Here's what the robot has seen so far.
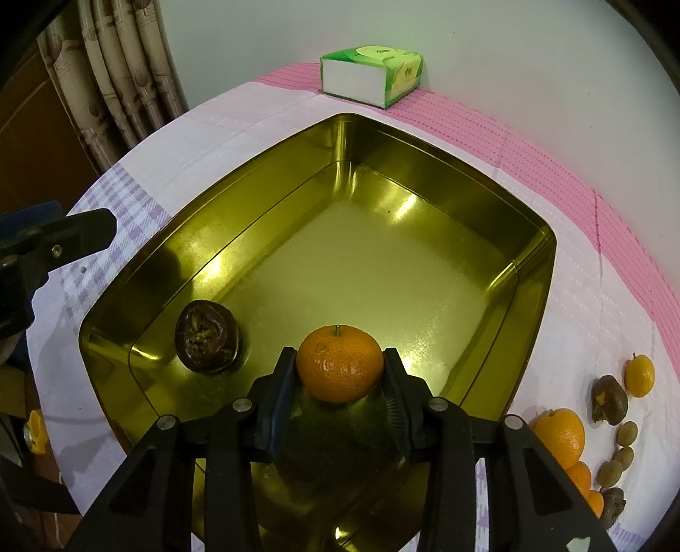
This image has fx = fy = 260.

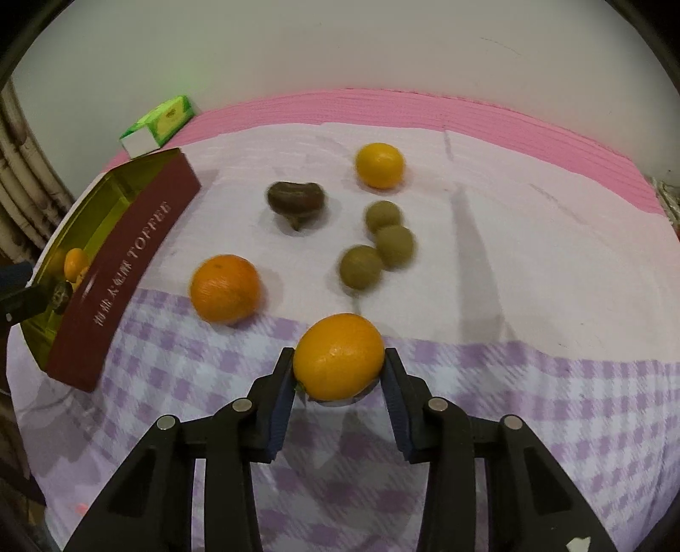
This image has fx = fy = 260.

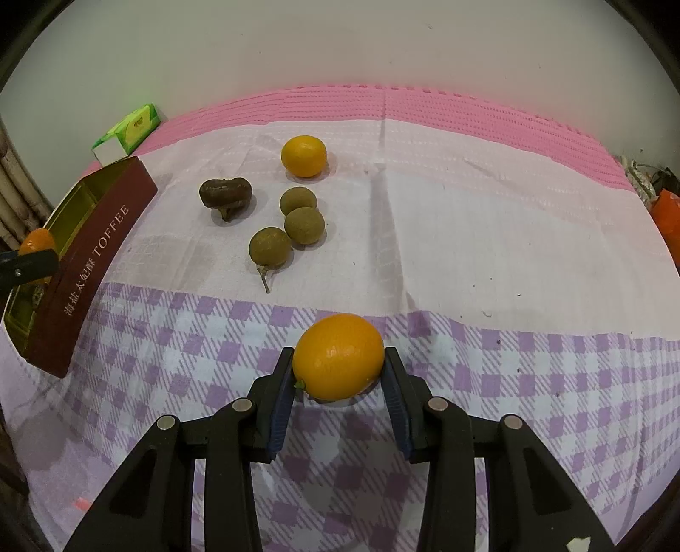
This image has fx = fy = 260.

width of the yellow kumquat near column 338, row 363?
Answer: Around 3.9 cm.
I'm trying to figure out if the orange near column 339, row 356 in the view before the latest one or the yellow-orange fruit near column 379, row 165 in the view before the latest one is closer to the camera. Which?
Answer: The orange.
